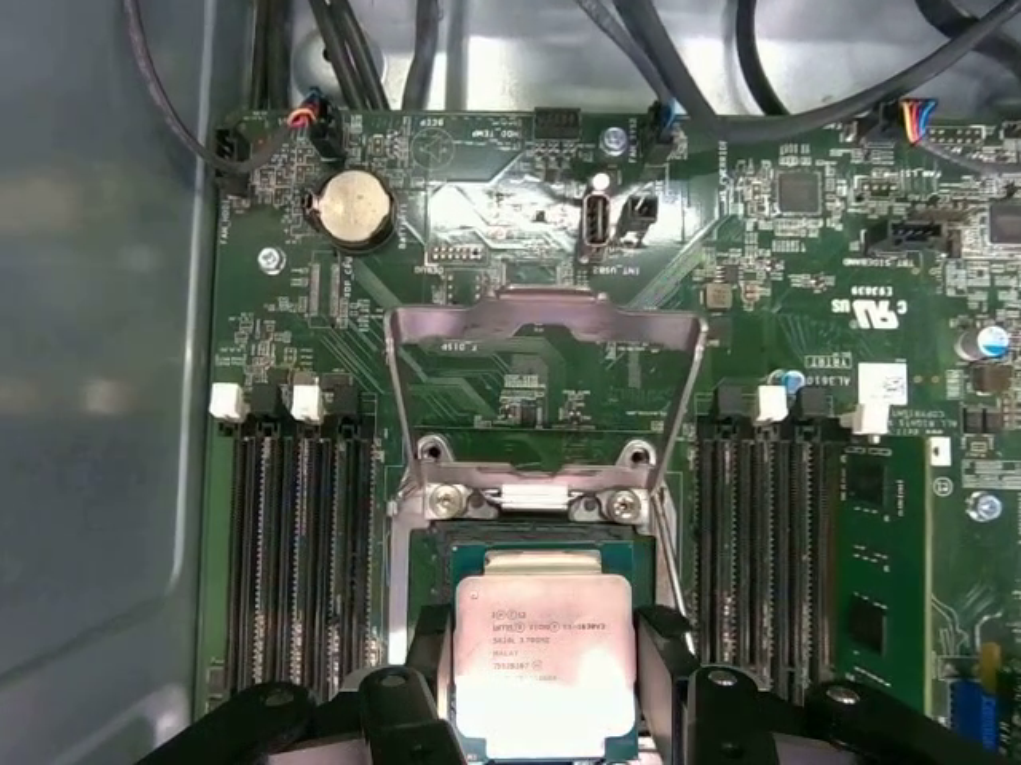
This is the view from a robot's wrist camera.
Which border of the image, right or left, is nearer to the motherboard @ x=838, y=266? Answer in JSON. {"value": "right"}
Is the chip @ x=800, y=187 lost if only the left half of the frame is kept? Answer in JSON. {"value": "yes"}
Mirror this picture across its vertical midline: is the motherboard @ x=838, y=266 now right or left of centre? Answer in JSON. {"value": "left"}
